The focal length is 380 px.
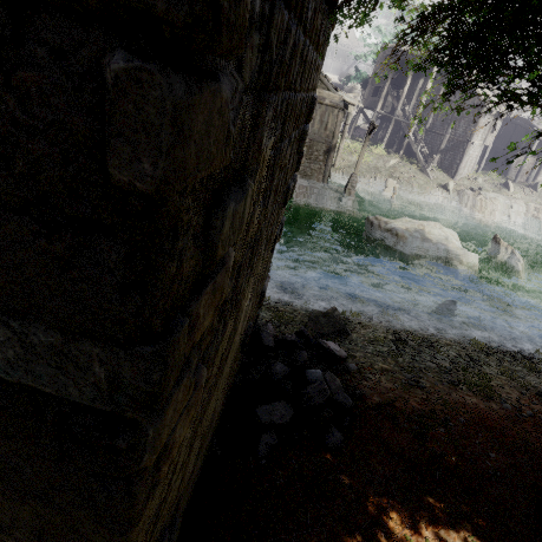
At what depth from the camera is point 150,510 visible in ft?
7.26

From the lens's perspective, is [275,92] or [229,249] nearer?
[229,249]

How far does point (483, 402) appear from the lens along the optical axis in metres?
8.18

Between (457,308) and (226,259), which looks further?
(457,308)

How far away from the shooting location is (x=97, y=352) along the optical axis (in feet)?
4.44

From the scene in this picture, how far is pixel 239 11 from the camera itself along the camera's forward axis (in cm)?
111

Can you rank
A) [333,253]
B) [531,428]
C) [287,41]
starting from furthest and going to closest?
[333,253] > [531,428] > [287,41]

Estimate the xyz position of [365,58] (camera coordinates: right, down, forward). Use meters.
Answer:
(11.15, -24.73, 46.40)

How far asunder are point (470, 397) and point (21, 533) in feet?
29.2

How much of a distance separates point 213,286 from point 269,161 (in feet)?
5.20

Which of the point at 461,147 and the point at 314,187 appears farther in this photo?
the point at 461,147

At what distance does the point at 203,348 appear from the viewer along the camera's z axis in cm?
256

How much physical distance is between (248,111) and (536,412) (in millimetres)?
9730

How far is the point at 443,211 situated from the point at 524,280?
10895 millimetres

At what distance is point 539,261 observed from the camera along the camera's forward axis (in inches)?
1040

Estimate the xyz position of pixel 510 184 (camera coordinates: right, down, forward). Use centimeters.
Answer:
(2344, -833, 3708)

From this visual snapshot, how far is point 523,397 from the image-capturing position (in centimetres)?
897

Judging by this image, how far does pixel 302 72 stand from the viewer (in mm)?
3747

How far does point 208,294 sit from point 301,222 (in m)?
22.2

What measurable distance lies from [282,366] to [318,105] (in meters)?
24.6

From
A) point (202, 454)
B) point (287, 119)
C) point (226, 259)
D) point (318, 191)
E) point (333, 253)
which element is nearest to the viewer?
point (226, 259)

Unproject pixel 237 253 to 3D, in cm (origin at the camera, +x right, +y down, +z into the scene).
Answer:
(-24, -12, 280)

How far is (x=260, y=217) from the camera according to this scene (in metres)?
3.66
